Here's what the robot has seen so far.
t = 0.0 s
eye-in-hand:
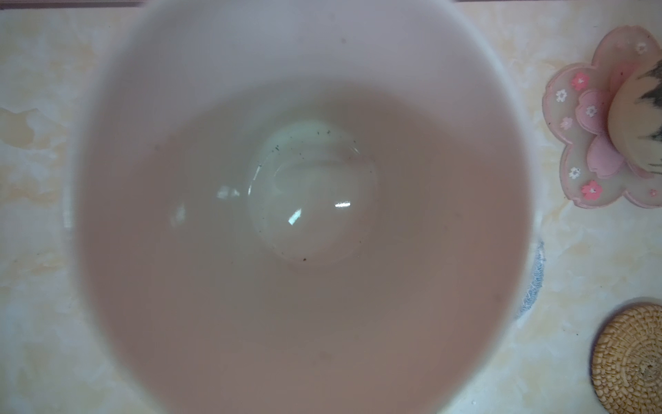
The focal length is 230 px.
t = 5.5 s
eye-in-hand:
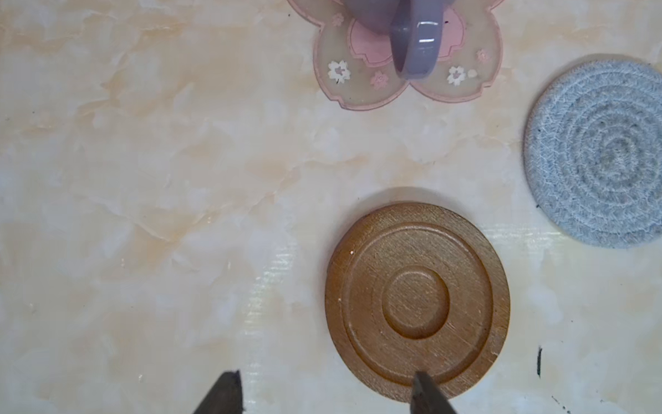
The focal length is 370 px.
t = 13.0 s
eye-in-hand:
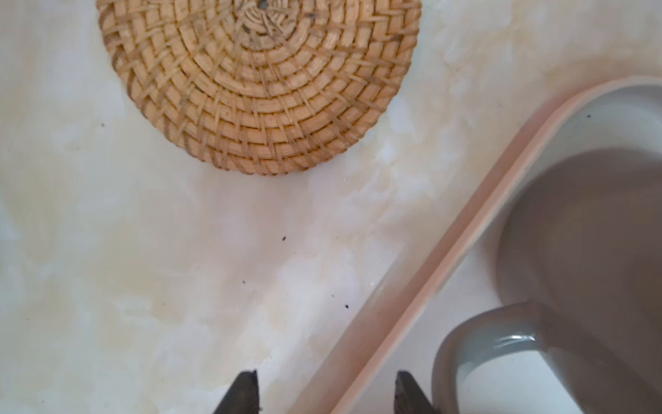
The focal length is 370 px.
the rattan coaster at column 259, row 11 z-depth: 120 mm
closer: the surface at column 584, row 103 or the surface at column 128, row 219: the surface at column 584, row 103
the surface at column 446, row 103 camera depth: 132 mm
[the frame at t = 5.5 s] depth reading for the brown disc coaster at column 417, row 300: 232 mm
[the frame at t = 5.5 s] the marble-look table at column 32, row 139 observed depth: 239 mm
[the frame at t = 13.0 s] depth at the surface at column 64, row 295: 153 mm
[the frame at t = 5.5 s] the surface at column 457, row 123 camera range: 236 mm
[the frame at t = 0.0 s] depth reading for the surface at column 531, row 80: 205 mm
